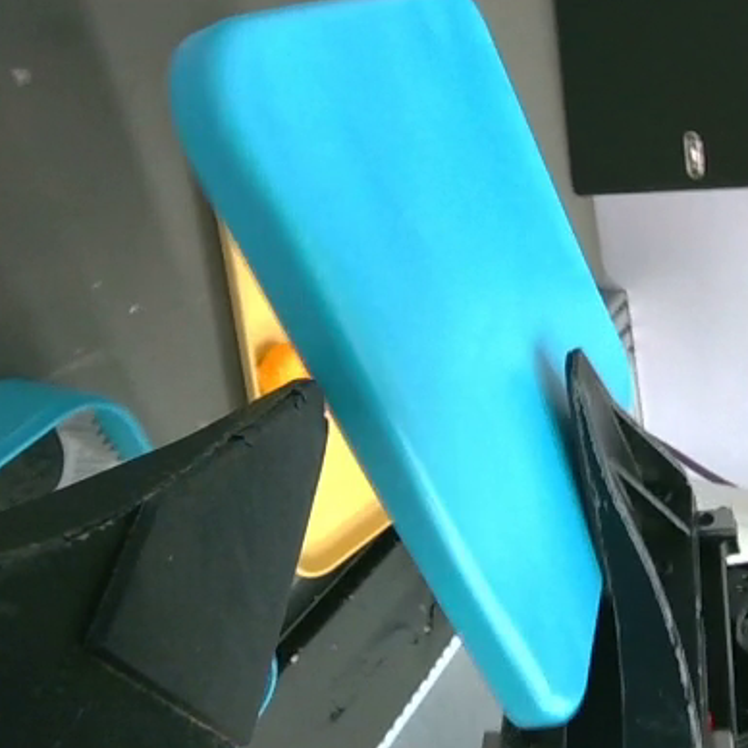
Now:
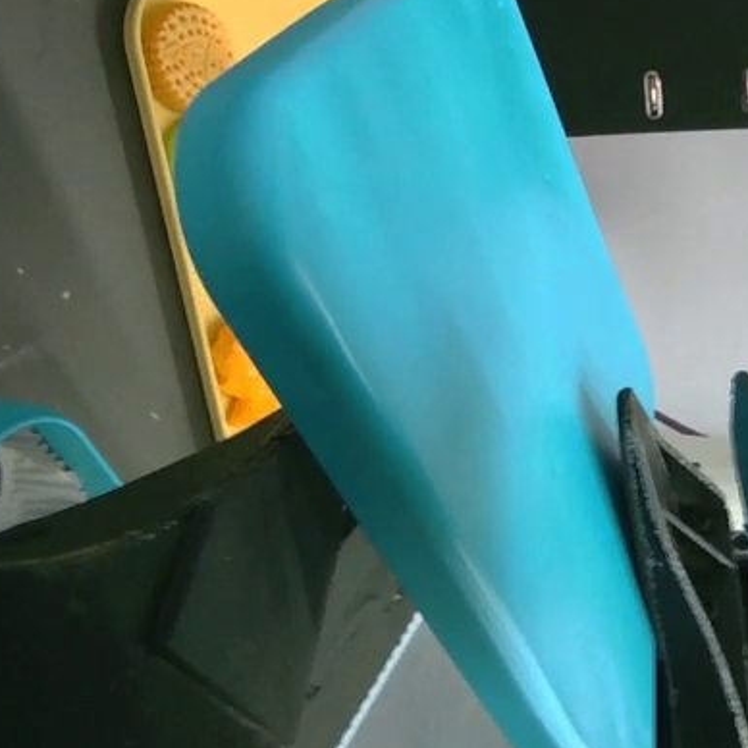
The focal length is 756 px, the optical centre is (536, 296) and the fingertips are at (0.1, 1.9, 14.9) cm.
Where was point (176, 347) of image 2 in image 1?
[225, 359]
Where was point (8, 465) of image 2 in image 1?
[71, 455]
